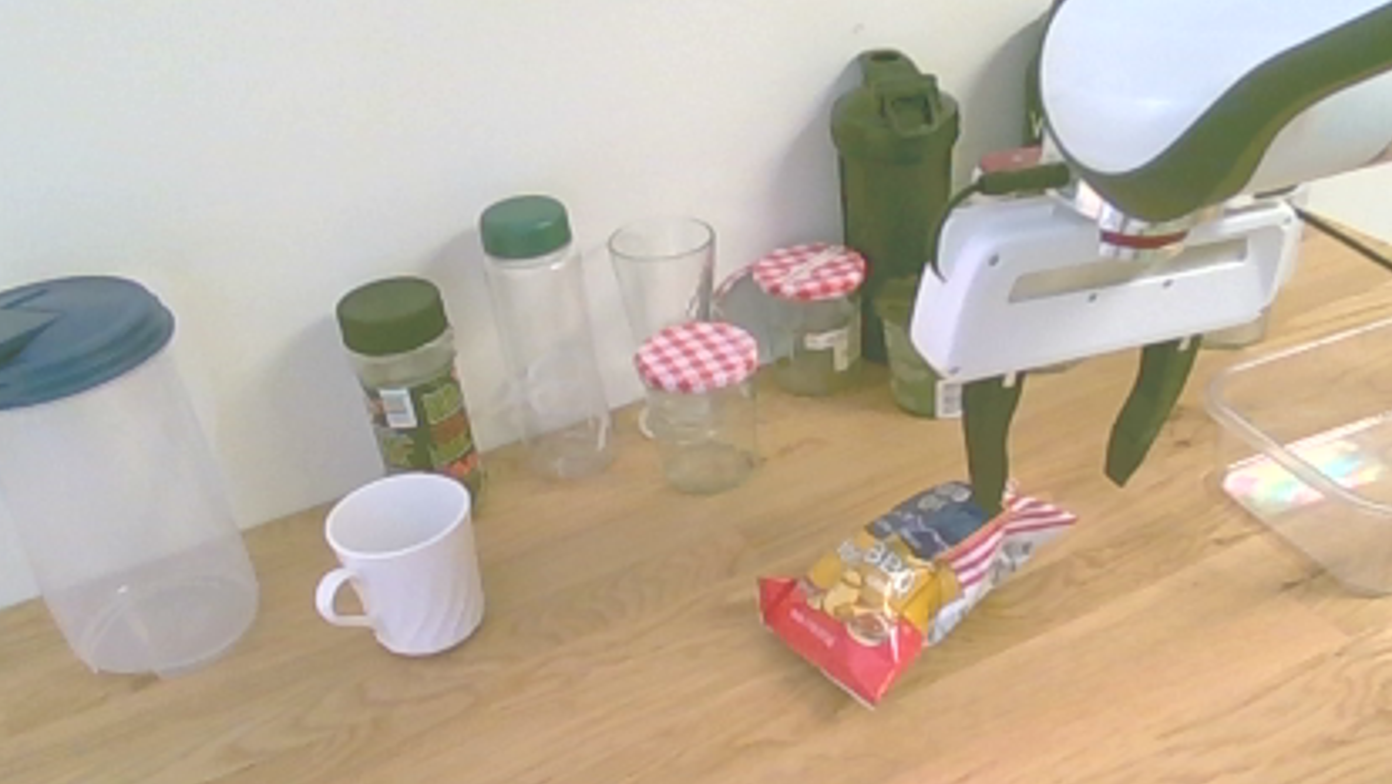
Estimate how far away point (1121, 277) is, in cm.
62.3
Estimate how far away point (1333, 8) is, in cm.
37.6
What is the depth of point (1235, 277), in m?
0.652
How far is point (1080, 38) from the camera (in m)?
0.437
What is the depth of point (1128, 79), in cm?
42.6
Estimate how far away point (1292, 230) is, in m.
0.639
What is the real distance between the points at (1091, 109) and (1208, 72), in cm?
4.3
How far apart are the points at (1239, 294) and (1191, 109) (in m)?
0.263
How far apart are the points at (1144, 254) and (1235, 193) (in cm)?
14.8
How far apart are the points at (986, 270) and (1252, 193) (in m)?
0.142
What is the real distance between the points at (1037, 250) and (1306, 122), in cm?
16.9
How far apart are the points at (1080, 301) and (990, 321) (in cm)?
5.0
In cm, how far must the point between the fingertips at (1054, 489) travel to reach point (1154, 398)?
7.3
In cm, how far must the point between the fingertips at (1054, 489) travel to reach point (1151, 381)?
7.8
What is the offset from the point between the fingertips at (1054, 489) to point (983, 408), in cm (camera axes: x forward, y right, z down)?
-6.3, -4.8, -3.8
